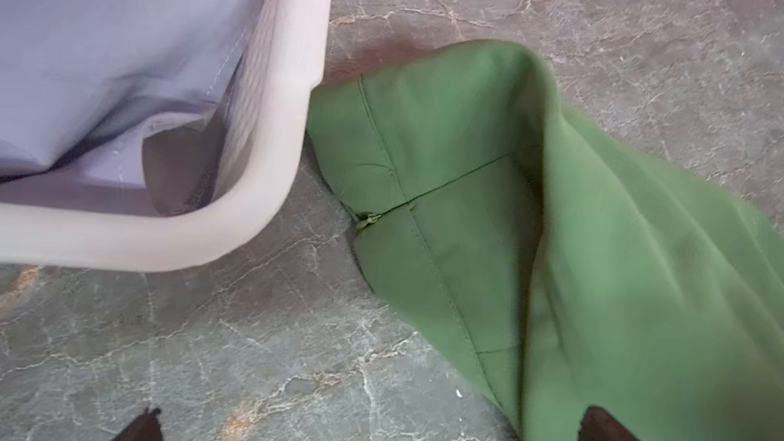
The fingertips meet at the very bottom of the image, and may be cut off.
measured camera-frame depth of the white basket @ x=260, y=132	5 inches.
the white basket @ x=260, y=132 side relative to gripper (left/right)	Left.
